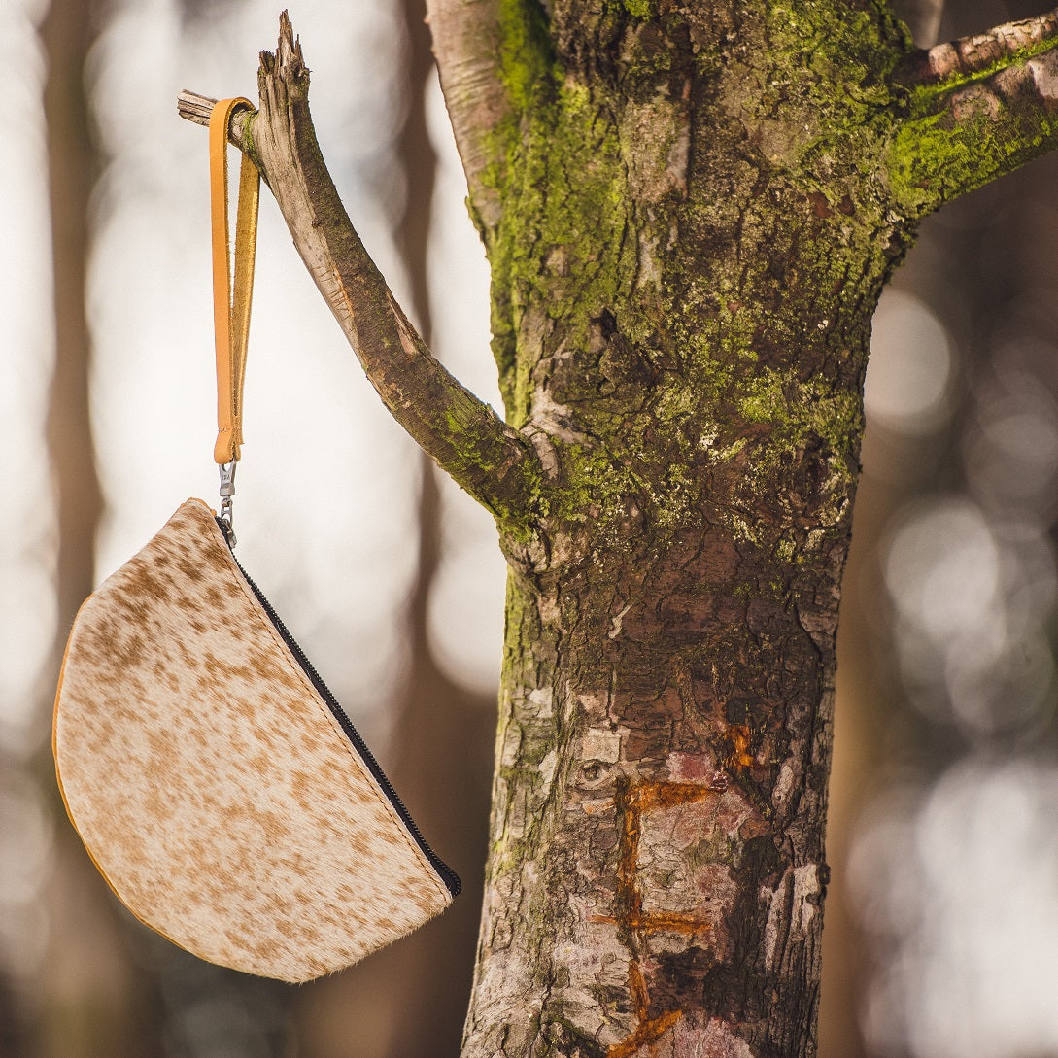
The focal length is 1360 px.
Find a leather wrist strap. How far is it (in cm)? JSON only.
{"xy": [225, 285], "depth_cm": 67.2}
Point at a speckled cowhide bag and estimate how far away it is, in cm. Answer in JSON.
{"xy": [230, 748], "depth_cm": 64.8}
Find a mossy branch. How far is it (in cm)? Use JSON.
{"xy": [370, 296], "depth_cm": 61.3}
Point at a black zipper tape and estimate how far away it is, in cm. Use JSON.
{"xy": [351, 732], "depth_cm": 63.1}
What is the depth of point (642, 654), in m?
0.640
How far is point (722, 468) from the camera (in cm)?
64.9
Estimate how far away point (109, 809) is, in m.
0.660
